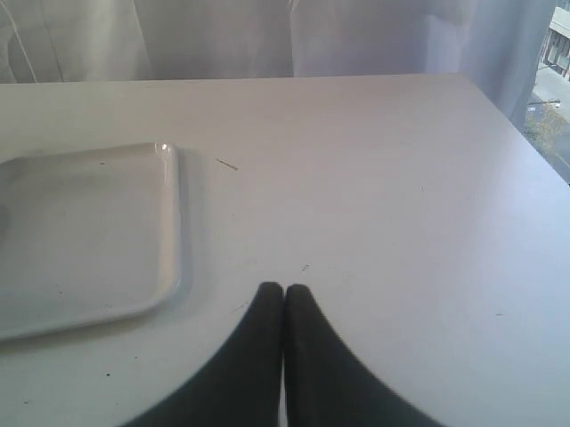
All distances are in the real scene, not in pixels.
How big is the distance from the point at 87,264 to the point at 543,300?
0.370m

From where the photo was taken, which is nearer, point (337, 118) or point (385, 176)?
point (385, 176)

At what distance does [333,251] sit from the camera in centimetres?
38.6

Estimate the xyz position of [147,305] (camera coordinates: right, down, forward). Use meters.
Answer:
(-0.107, 0.090, 0.345)

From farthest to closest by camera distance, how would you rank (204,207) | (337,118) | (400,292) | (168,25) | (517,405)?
1. (168,25)
2. (337,118)
3. (204,207)
4. (400,292)
5. (517,405)

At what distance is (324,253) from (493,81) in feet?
1.827

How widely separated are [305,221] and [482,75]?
51.9 centimetres

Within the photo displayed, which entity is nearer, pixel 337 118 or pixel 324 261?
pixel 324 261

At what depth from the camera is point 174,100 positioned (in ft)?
2.213

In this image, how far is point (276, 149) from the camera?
1.763ft

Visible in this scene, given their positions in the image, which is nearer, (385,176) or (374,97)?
(385,176)

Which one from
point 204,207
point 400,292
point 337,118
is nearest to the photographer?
point 400,292

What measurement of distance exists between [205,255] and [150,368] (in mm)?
110

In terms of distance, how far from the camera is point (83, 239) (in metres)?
0.414

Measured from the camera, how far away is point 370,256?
378 mm

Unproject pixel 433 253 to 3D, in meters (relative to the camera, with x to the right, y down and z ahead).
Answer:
(0.128, 0.054, 0.377)

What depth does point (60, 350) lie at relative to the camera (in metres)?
0.319

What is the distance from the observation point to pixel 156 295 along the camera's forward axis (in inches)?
13.90

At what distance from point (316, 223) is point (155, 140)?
0.884 ft

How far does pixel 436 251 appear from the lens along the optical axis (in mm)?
379

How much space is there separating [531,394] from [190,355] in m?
0.222

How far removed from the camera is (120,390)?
29.0cm

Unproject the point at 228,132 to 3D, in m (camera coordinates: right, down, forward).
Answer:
(-0.073, -0.078, 0.581)
